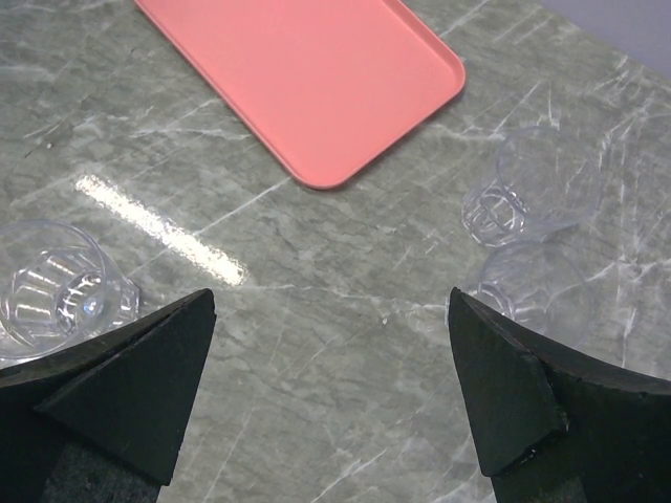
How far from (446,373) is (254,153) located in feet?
0.849

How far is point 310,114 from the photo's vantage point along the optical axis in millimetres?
395

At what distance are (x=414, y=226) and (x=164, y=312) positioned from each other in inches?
11.43

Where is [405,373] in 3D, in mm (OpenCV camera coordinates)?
(51, 103, 343)

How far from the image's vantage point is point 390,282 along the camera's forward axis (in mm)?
363

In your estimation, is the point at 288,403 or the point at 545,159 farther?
the point at 545,159

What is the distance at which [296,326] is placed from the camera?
13.45 inches

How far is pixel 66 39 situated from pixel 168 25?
9.4cm

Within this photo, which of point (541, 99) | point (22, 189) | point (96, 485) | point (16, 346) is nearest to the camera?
point (96, 485)

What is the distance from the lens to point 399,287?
0.363 m

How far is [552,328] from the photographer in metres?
0.371

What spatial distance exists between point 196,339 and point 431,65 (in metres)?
0.396

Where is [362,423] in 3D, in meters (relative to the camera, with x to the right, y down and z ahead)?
(0.015, 0.139, 0.327)

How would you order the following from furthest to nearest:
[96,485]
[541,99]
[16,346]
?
[541,99], [16,346], [96,485]

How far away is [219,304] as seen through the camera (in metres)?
0.339

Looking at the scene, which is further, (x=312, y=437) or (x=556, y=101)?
(x=556, y=101)

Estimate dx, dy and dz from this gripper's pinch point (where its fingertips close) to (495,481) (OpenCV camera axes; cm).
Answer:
(4.3, 4.0, -4.7)

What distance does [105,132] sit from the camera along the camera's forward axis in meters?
0.367

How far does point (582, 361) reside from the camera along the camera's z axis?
0.084 meters

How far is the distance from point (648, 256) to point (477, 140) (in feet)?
0.671

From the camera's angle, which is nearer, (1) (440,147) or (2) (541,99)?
(1) (440,147)

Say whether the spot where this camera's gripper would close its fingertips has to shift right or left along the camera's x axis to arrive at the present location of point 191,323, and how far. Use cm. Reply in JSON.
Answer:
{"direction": "left", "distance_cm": 4.2}

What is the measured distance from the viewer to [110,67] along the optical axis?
38.6cm

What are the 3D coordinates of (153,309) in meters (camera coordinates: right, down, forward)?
(-0.153, 0.049, 0.331)

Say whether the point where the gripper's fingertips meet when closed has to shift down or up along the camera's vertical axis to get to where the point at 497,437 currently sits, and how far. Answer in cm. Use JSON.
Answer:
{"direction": "down", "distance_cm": 2.8}

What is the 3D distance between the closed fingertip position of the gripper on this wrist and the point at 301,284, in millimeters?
205

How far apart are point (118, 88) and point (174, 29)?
3.24 inches
